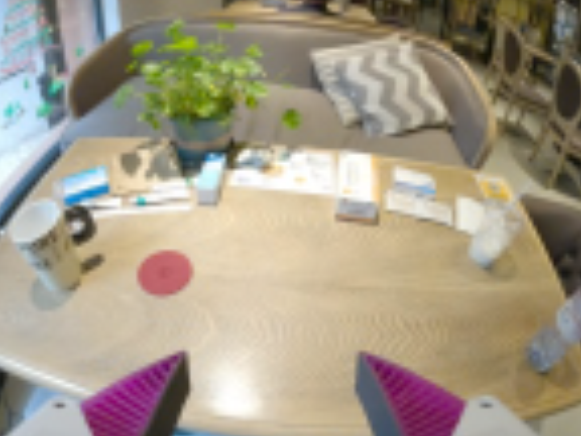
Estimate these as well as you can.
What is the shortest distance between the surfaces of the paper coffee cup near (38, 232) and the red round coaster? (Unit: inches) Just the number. 4
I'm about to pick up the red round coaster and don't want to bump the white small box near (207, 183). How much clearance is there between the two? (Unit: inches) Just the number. 5
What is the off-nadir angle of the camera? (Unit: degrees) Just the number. 46
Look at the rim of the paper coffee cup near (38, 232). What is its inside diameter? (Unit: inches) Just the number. 3
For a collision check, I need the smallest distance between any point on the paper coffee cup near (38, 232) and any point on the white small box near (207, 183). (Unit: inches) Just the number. 9
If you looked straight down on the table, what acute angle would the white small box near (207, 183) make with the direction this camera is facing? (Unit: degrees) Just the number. 4
